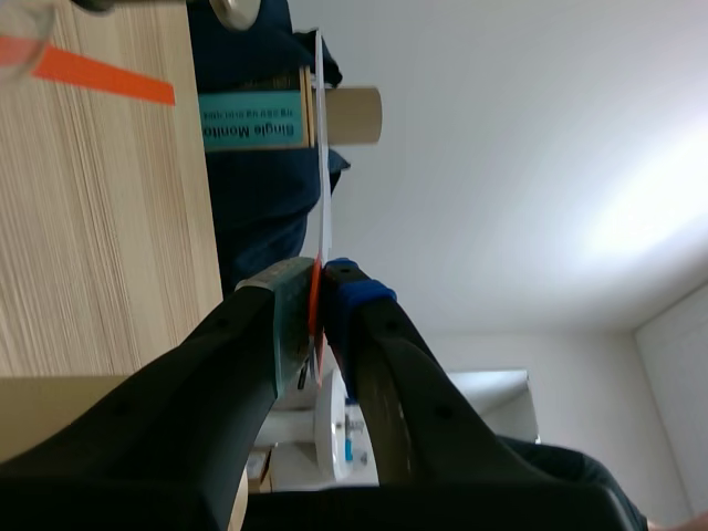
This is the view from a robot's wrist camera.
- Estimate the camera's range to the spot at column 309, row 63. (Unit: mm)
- roughly 526 mm
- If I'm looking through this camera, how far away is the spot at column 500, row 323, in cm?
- roughly 238.0 cm
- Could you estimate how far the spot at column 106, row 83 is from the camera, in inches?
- roughly 11.8 in
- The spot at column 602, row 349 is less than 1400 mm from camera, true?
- no
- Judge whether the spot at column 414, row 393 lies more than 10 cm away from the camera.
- no
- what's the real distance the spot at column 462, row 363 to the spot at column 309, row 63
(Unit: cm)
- roughly 224.6 cm
